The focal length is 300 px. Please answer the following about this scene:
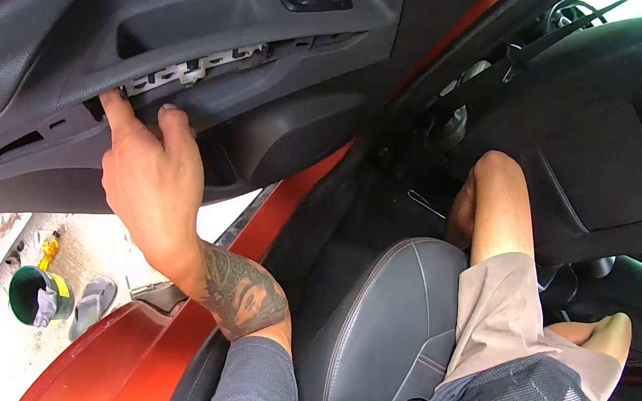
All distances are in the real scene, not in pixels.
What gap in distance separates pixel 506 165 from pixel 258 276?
1.463 feet

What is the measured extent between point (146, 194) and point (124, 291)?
0.84m

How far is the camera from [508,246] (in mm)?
388

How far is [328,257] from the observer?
0.68m

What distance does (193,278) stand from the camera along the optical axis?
191 mm

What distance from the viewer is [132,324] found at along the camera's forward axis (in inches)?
12.03

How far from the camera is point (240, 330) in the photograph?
0.29 m

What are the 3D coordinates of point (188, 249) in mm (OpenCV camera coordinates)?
(-86, 30, 179)

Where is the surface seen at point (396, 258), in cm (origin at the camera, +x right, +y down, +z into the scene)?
(10.6, 7.9, 40.4)

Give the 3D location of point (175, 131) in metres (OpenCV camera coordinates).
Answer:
(-0.099, -0.049, 0.184)

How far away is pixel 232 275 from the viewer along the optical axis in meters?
0.25

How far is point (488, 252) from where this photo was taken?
40.0 cm

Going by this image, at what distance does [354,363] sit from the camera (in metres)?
0.32

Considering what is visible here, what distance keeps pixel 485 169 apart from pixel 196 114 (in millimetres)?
453

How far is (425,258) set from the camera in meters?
0.43
